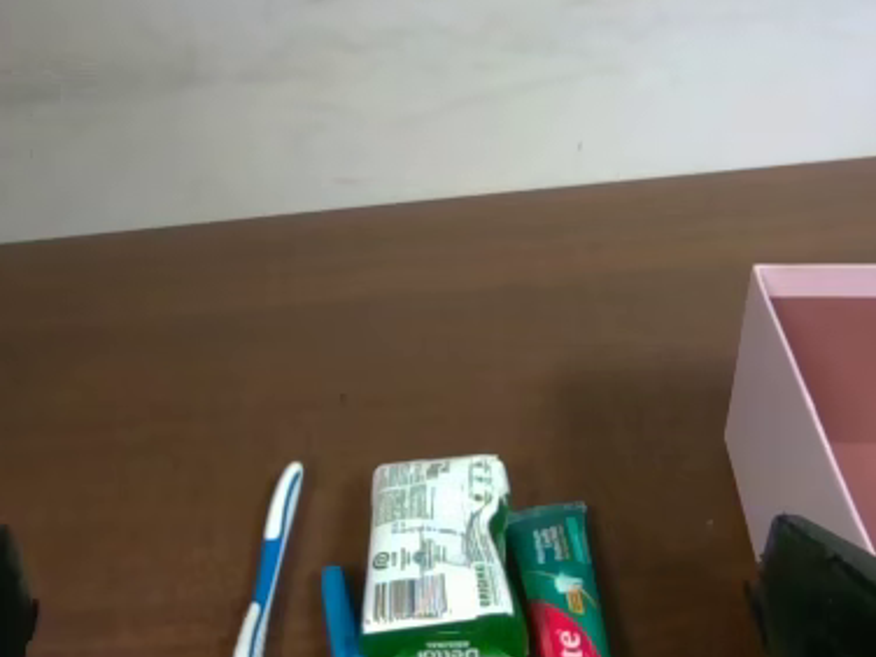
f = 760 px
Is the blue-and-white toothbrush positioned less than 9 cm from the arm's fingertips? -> No.
